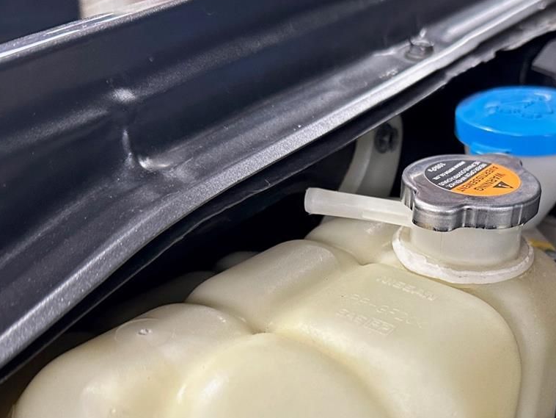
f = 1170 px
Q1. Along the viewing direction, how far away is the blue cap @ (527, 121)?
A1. ~51.2 cm

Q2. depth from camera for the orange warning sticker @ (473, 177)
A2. ~44.0 cm

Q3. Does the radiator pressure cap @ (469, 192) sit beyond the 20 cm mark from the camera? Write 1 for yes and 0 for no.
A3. 1

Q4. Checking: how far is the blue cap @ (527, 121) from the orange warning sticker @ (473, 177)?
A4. ~8.4 cm

